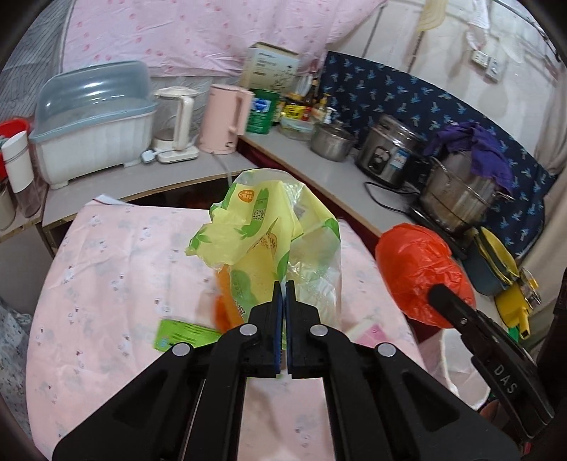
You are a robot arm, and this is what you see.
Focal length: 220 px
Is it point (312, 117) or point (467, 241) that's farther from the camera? point (312, 117)
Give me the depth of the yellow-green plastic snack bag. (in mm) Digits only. 146
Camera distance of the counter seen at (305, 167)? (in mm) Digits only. 695
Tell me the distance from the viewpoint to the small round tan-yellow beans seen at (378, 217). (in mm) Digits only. not in view
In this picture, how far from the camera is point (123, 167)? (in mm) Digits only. 508
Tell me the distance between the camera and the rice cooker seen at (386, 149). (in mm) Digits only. 726
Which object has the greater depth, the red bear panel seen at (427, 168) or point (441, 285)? no red bear panel in this image
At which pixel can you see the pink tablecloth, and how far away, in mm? (106, 270), 270 mm
